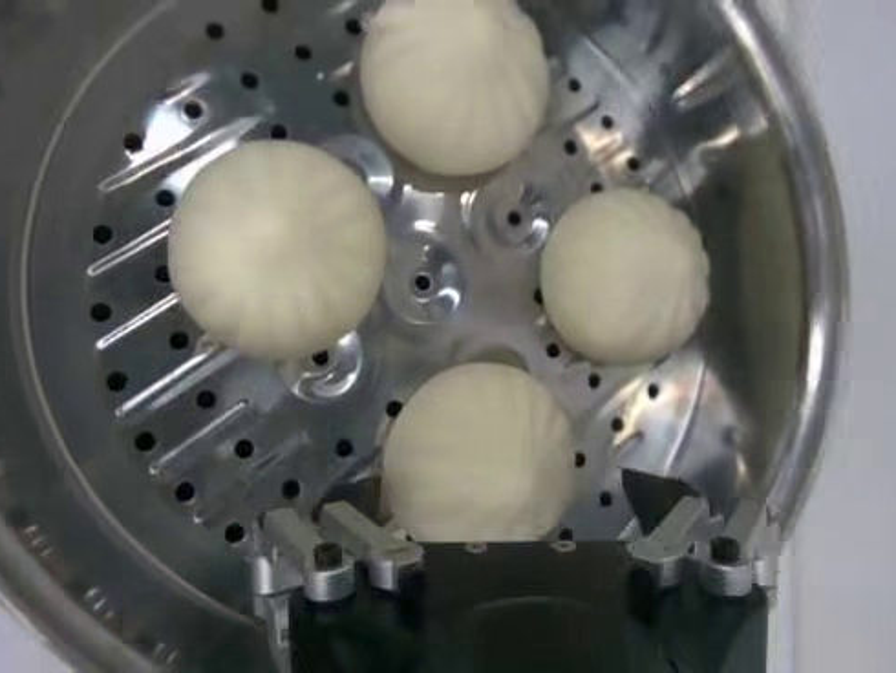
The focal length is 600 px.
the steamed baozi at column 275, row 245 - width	7.0 centimetres
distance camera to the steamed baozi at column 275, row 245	19.0 centimetres
